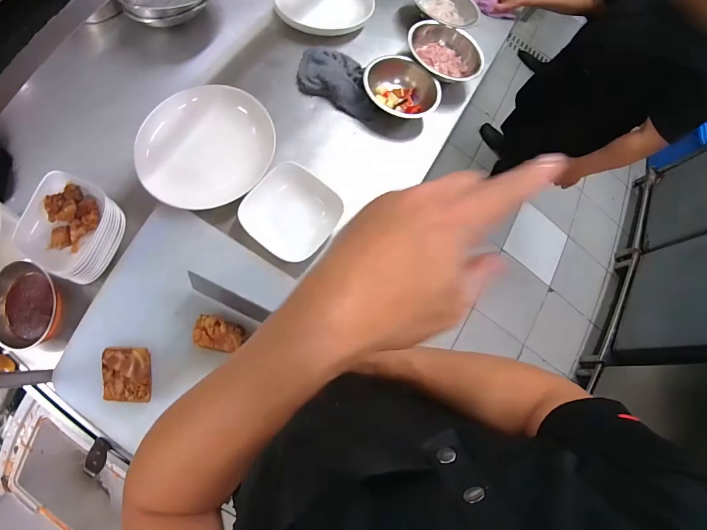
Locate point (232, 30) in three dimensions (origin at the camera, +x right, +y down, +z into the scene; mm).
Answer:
(-260, -539, 789)

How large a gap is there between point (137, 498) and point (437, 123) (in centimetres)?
82.7

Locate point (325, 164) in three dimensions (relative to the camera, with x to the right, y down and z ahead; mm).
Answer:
(-50, -189, 752)

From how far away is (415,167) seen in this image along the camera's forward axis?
813 millimetres

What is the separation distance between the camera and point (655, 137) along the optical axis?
830 millimetres

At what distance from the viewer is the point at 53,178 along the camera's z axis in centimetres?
52.5

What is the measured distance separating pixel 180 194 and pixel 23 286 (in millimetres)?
346

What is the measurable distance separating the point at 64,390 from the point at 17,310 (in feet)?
0.576

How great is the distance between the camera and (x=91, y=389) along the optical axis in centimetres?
55.3

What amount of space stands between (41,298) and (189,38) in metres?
0.669

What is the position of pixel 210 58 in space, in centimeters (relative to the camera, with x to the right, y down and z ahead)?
(-30.1, -45.9, 77.7)

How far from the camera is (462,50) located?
2.731 ft

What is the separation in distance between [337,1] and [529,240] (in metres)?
1.404

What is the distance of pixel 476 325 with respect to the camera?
5.432 ft

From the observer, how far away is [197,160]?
2.130 feet

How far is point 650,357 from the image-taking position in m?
1.580

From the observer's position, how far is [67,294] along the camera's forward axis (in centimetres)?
62.2
